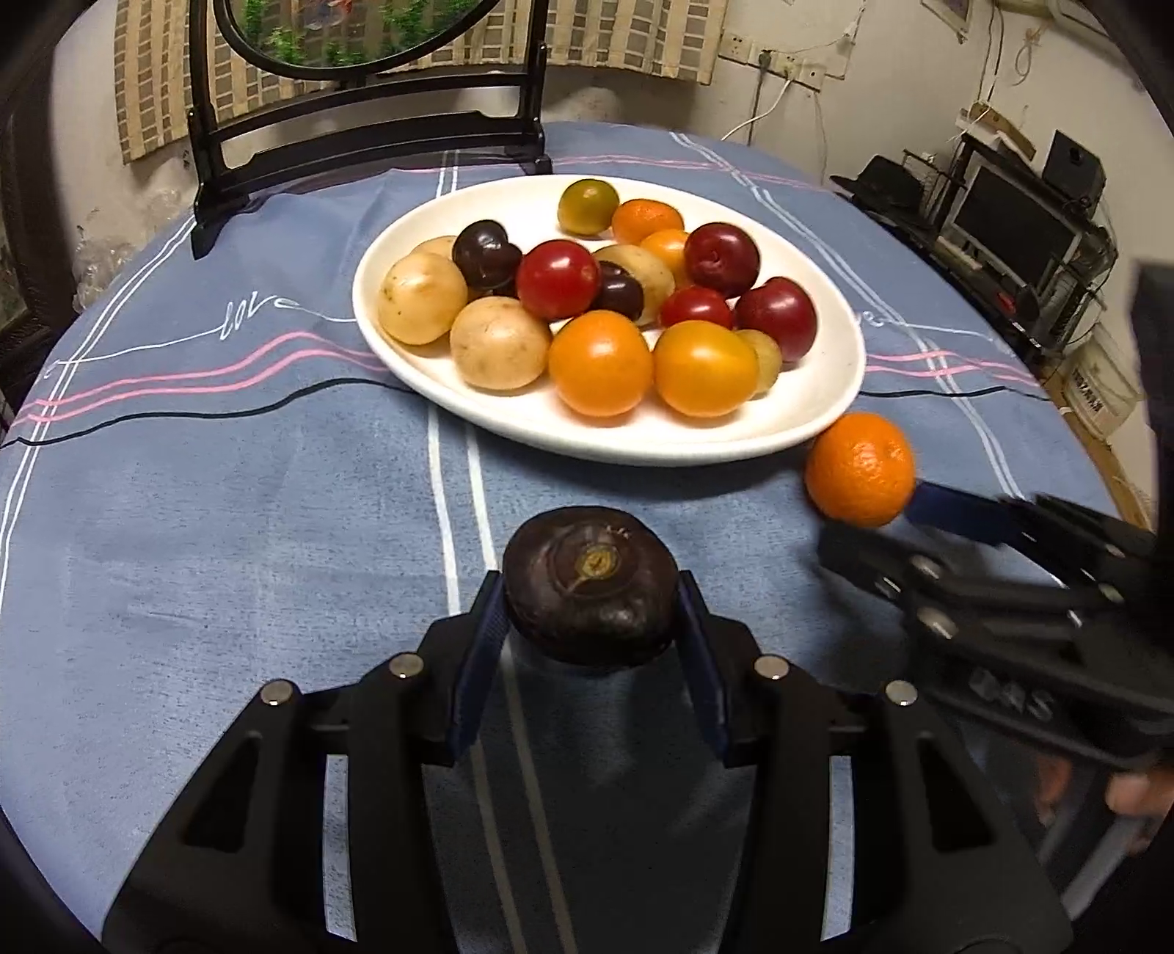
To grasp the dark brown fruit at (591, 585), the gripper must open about 4.3cm.
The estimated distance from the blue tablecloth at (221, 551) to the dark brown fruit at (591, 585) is 13.4cm.
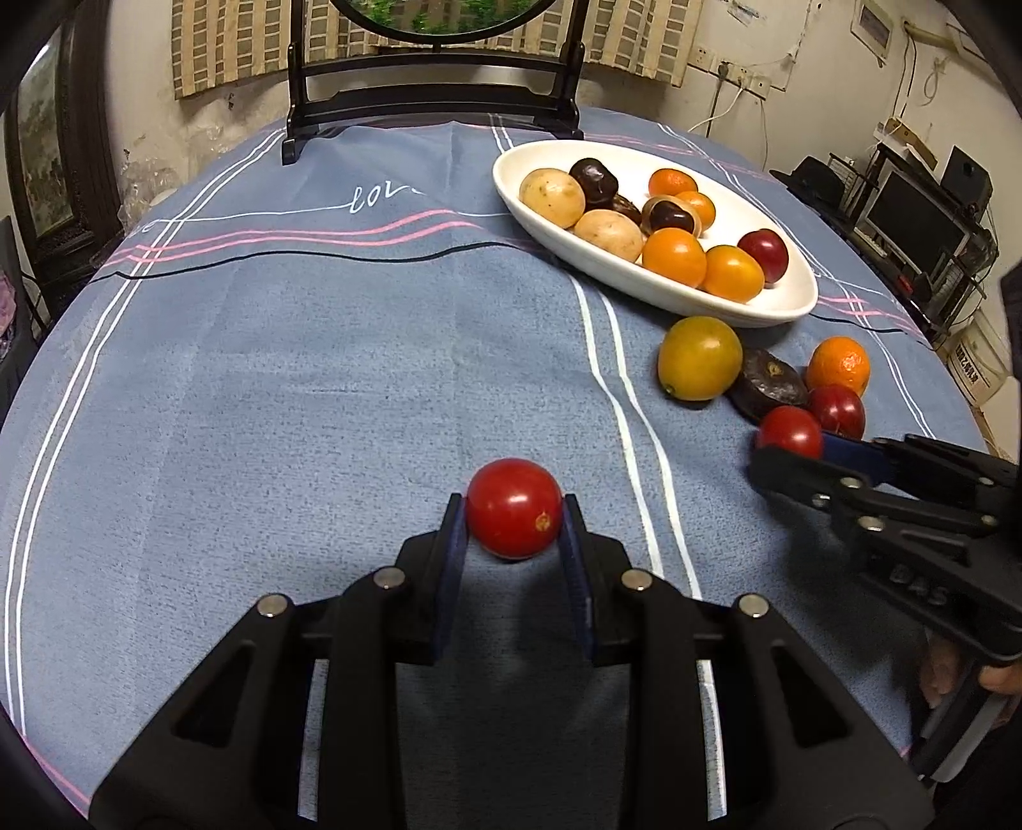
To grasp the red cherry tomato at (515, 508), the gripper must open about 2.8cm.
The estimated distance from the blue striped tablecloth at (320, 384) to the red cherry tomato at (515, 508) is 9.9cm.
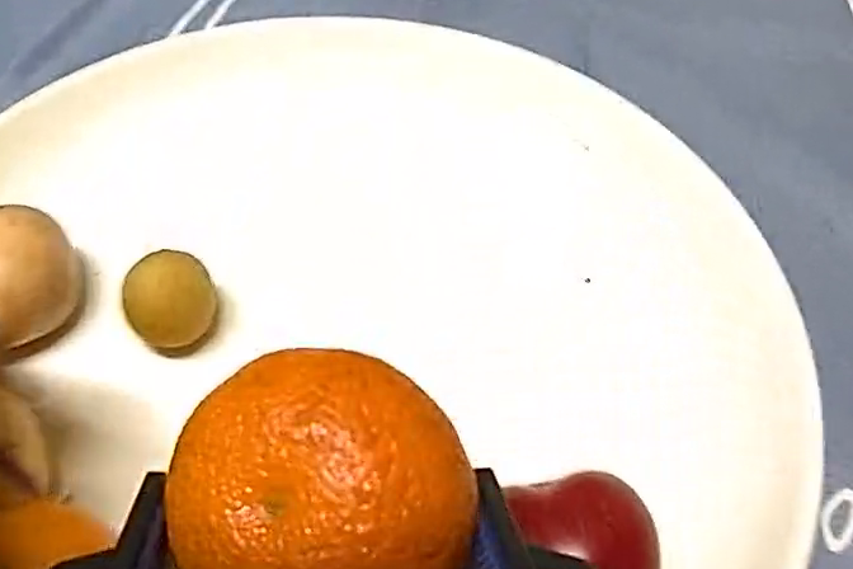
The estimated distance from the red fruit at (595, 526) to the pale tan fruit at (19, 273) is 15.1cm.
